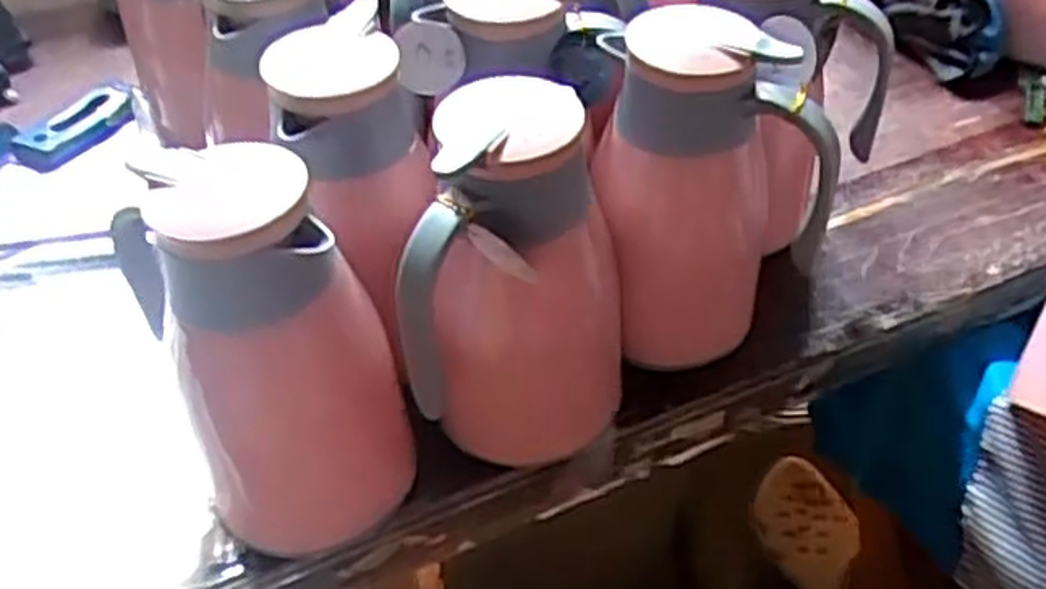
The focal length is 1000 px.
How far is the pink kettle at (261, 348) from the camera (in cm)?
61.4
